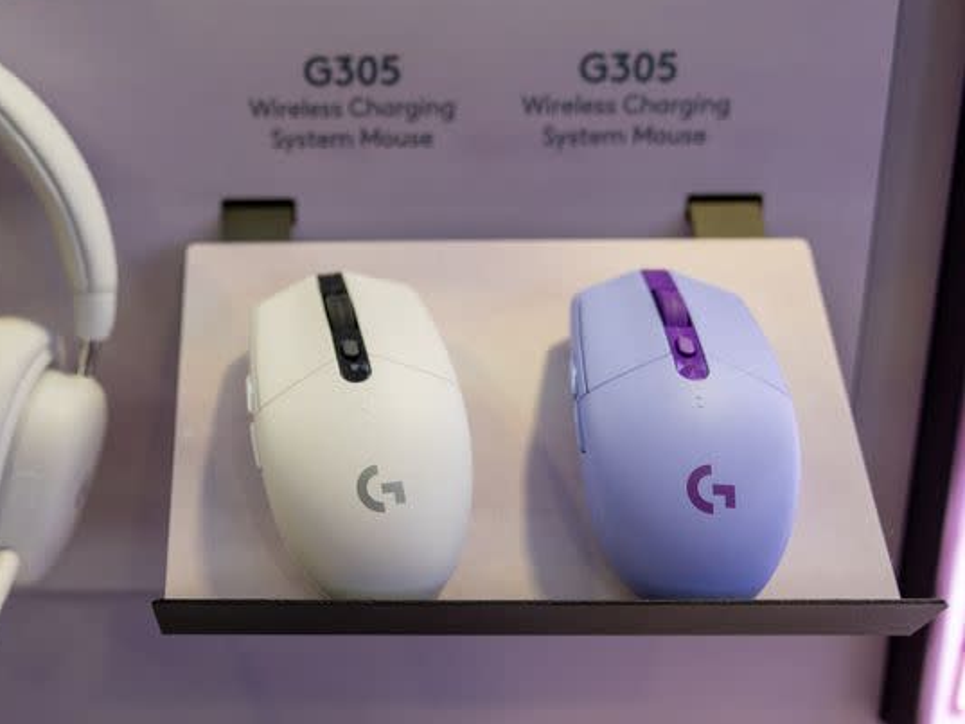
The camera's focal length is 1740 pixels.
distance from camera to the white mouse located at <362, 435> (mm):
475
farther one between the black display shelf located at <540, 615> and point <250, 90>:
point <250, 90>
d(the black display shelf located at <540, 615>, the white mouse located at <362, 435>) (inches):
3
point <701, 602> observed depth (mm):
477
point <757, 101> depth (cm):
55
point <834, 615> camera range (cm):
48
